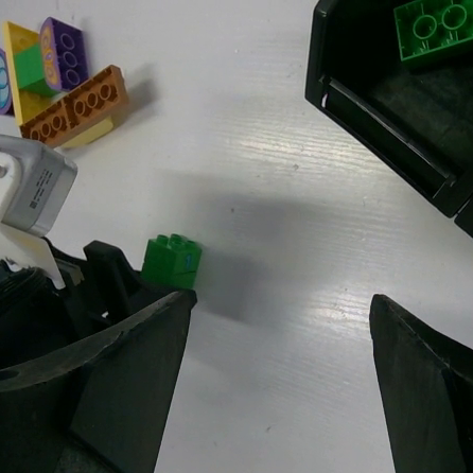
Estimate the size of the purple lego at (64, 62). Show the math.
True size ≈ 6.1 cm
Edge pixels: (59, 21), (68, 90)
Size in the image = √((68 − 59)² + (90 − 21)²) = 70 px
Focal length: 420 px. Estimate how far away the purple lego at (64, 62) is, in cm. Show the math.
Distance = focal length × true size / size in the image = 420 × 6.1 / 70 = 36.6 cm
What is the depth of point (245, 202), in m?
0.321
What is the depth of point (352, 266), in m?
0.289
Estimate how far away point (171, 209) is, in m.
0.352
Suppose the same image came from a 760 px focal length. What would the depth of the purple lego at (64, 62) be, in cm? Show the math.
Distance = focal length × true size / size in the image = 760 × 6.1 / 70 = 66.2 cm
